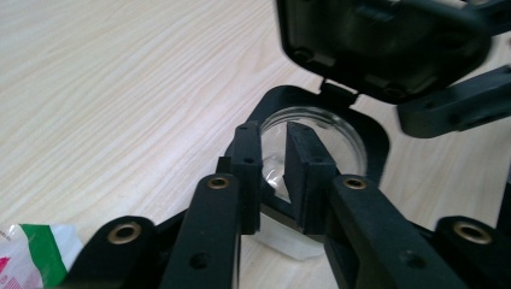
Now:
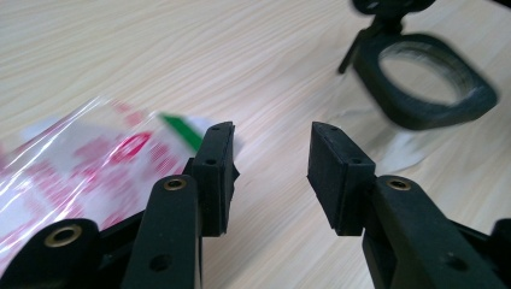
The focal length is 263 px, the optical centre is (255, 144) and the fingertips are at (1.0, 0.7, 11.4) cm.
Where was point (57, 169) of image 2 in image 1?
out of view
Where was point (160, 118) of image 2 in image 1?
[21, 234]
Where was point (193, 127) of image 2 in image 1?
[57, 244]
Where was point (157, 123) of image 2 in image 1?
[16, 242]
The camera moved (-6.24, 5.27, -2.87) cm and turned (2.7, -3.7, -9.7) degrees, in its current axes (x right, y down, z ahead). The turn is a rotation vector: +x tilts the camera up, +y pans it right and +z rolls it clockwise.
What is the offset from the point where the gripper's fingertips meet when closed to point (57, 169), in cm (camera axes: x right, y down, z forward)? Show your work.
Match in image 1: out of view, so can't triangulate
Depth ~ 15.2 cm
Right of the camera ~ -11.6 cm
Down from the camera ~ 1.4 cm
From the fingertips = (right, down, depth) - fingertips = (-11.6, 1.4, 15.2) - (1.0, 0.7, 11.4) = (-12.6, 0.7, 3.8) cm
If I closed now, would that point be between the fingertips? no
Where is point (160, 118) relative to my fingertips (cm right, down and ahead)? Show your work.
Match in image 1: (21, 234)
Lens distortion: small
Without the rotation = (21, 234) rotated by (-2.7, 3.7, 9.7) degrees = (35, 205)
Shift in x = 35 - 160 = -125 px
Pixels from centre = 35 - 255 = -220 px
Depth = (focal length * move right - pixels from centre * move ahead) / shift = (263 * (-6.24) - (-220) * (-2.87)) / (-125) = (-1641.12 - 631.4) / (-125) = -2272.52 / (-125) = 18.2 cm
Right of the camera = (x - centre x) * depth / focal length = (160 - 255) * 18.2 / 263 = -6.6 cm
Down from the camera = (y - centre y) * depth / focal length = (118 - 144) * 18.2 / 263 = -1.8 cm
From the fingertips = (right, down, depth) - fingertips = (-6.6, -1.8, 18.2) - (1.0, 0.7, 11.4) = (-7.6, -2.5, 6.8) cm
If I closed now, would that point be between the fingertips? no
